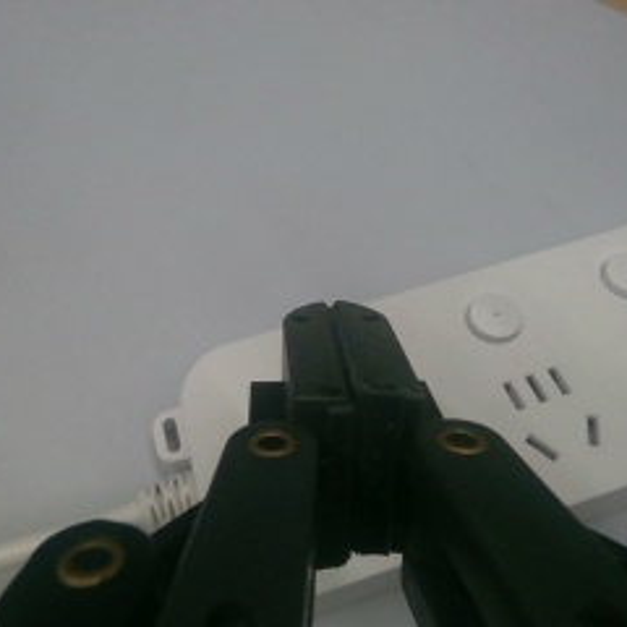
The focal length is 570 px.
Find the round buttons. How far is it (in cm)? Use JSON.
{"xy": [497, 317], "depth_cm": 15.4}
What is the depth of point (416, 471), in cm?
6.8
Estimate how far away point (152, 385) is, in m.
0.19
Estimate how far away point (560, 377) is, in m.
0.14
